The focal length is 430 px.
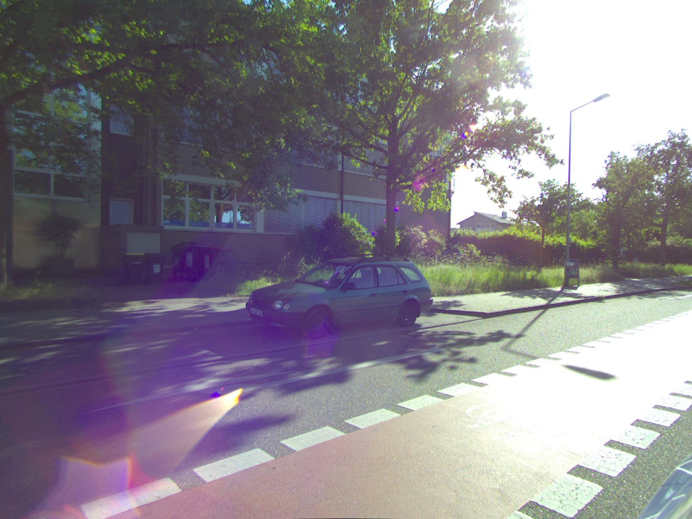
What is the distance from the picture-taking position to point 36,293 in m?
9.24

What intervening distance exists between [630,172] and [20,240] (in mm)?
36922

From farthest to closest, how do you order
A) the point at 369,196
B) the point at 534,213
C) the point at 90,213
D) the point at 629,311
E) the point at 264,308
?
the point at 369,196, the point at 534,213, the point at 90,213, the point at 629,311, the point at 264,308

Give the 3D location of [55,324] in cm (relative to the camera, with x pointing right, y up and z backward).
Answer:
(-515, -110, -761)

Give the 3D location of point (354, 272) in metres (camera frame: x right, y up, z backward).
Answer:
(0.20, -0.27, -9.67)

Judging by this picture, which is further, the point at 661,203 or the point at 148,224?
the point at 661,203

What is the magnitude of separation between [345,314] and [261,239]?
14.6 m

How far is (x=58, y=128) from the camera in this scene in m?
5.87

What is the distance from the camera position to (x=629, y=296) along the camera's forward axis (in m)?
16.8

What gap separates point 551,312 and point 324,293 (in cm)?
714

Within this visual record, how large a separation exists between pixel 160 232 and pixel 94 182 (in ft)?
13.2

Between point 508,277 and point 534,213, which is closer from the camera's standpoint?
point 508,277

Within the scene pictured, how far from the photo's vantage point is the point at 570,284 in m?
20.2

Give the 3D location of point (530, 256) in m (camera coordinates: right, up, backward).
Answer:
(11.94, 0.17, -27.78)

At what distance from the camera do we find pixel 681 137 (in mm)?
36718

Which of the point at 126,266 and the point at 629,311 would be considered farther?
the point at 126,266

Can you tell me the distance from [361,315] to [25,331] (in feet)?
18.8

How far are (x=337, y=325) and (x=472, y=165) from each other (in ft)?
40.2

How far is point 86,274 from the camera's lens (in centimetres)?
1439

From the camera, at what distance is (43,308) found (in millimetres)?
8698

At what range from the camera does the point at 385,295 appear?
8.77 meters

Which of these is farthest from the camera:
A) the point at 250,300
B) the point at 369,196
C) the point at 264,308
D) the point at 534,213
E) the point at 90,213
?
the point at 369,196

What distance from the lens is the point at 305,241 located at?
66.2 ft
